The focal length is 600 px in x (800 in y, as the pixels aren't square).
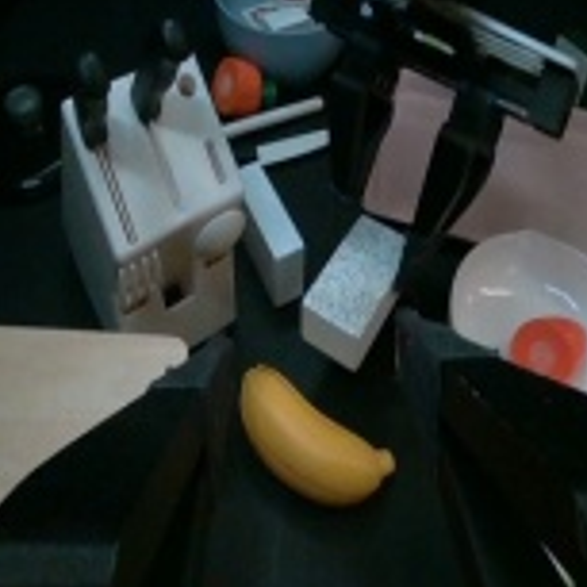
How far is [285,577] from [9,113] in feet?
0.998

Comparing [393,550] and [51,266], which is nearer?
[393,550]

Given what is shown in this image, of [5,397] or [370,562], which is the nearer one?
[5,397]

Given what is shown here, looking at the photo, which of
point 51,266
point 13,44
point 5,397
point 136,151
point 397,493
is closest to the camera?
point 5,397

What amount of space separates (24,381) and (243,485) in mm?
124

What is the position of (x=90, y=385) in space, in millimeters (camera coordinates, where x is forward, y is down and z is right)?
(216, 24, -72)

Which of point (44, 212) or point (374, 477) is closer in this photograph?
point (374, 477)

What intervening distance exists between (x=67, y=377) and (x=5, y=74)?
33.6 cm

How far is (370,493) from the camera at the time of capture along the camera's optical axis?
28.8cm

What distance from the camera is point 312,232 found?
395mm

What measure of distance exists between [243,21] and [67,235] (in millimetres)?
202

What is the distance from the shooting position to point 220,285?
1.072 ft

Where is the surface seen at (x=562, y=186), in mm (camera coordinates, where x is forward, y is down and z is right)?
(422, -57, 192)

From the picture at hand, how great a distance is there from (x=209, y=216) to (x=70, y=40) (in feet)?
1.003

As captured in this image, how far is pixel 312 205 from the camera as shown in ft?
1.341

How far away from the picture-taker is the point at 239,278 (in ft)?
1.226

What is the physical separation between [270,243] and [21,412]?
162mm

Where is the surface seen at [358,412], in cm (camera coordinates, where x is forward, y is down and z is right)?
(32.9, 4.8, 3.5)

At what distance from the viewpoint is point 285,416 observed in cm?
29.1

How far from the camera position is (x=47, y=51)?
49.2 cm

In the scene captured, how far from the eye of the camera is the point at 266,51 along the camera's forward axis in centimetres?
43.5

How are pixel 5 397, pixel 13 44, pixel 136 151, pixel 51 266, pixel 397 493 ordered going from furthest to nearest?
pixel 13 44 → pixel 51 266 → pixel 397 493 → pixel 136 151 → pixel 5 397

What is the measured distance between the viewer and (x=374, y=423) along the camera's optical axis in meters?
0.325
